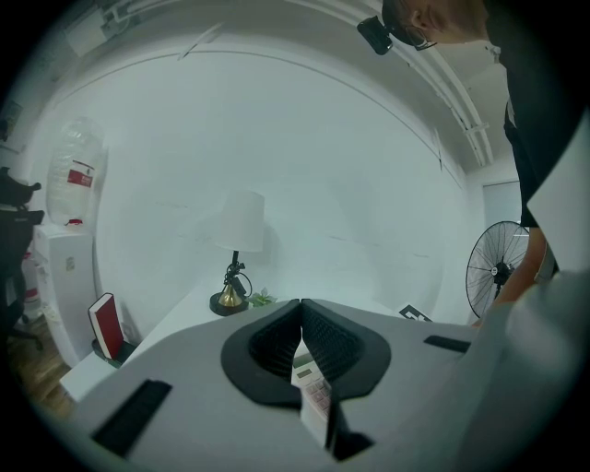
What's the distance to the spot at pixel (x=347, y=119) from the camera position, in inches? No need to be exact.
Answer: 27
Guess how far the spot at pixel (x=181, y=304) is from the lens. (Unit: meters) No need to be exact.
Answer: 0.33
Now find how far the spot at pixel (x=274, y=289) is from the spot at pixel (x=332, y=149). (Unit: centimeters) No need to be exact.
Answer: 75
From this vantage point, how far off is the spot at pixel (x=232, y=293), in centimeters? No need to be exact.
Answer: 40
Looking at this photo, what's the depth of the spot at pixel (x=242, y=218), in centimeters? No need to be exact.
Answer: 38
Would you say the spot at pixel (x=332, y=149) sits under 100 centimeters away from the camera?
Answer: yes
